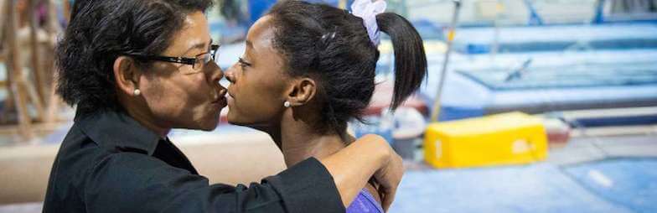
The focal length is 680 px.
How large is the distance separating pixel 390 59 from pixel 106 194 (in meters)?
3.79

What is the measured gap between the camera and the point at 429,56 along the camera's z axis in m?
5.87

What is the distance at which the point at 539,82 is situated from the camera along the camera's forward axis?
523 centimetres

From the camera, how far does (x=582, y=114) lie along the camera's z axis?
4.74m

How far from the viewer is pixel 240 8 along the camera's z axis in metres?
6.78

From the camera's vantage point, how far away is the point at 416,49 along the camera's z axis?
1.22 meters

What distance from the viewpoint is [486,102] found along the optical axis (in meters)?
4.79

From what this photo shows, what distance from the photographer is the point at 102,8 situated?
1.12 metres

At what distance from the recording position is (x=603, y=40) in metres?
6.53

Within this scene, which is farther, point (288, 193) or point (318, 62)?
point (318, 62)

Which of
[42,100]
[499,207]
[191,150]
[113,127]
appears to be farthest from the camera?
[42,100]

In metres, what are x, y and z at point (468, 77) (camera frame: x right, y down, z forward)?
(1.14, -0.24, 5.54)

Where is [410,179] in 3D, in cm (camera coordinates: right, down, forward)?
(44, 40, 368)

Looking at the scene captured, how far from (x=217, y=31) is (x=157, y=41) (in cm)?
580

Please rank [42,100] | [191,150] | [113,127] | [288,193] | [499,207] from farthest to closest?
[42,100]
[499,207]
[191,150]
[113,127]
[288,193]

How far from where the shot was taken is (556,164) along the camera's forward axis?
3871 mm

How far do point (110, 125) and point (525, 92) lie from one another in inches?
169

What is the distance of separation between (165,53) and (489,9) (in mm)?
4866

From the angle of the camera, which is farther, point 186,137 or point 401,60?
point 186,137

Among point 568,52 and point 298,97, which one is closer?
point 298,97

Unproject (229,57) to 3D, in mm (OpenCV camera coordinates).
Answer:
(-880, -434, 6000)

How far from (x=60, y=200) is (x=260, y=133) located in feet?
3.26

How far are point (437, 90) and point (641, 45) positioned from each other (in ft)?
10.2
